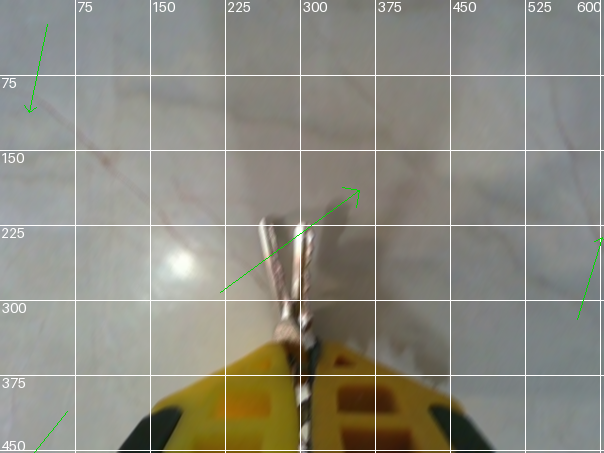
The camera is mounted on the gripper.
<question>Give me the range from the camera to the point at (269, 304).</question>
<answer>0.095 m</answer>
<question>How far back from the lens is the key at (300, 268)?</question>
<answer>0.091 m</answer>
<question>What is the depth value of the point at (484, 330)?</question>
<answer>0.088 m</answer>
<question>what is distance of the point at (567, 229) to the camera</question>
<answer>0.081 m</answer>
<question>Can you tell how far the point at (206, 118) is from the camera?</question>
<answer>0.088 m</answer>
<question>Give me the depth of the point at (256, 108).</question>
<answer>0.086 m</answer>
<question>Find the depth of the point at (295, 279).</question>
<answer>0.091 m</answer>
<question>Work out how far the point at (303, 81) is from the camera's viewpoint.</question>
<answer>0.083 m</answer>
